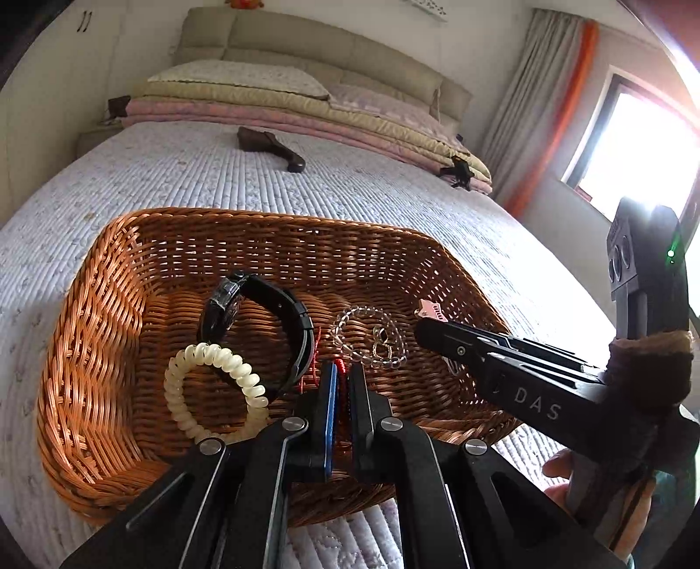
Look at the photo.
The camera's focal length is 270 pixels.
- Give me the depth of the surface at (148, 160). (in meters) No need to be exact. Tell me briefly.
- 0.35 m from the camera.
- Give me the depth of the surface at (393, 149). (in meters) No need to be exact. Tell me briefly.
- 0.98 m from the camera.
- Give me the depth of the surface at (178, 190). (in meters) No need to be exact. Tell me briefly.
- 0.30 m from the camera.
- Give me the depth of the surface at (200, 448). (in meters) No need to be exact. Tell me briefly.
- 0.06 m from the camera.
